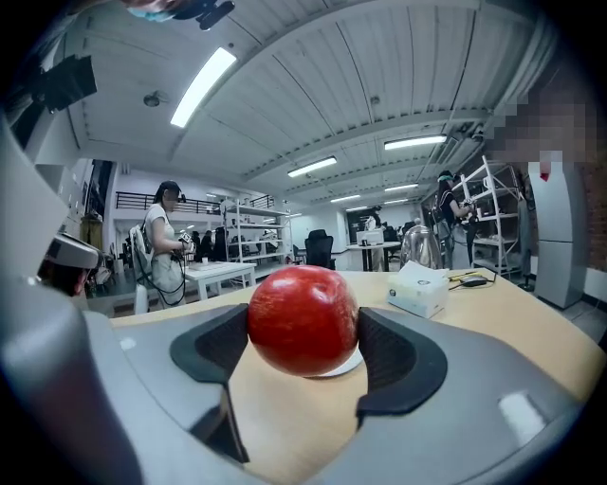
> How far away does the point at (264, 366) sit from the point where this was shot?
Options: 12.4cm | 18.6cm
18.6cm
> how far away is the point at (274, 263) from the camera in this shot
Options: 1107.2cm | 718.1cm | 1706.9cm | 465.8cm
465.8cm
> For this image, determine the depth of the point at (192, 137).
Options: 181.0cm | 273.6cm
181.0cm
> Is the point at (331, 356) in front of the point at (195, 216), as seen from the camera?
Options: No | Yes
Yes
> Would you say the point at (315, 337) lies more than 2.8cm from where the camera is?
Options: Yes | No
Yes
